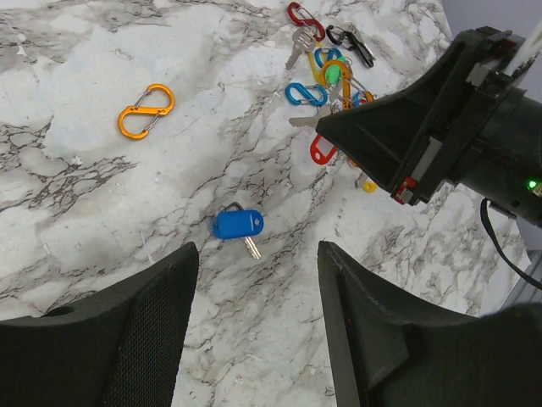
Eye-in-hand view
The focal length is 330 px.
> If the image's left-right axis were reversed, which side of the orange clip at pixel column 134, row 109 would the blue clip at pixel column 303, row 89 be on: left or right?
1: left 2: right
1
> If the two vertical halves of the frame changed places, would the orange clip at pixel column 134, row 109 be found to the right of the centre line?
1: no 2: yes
2
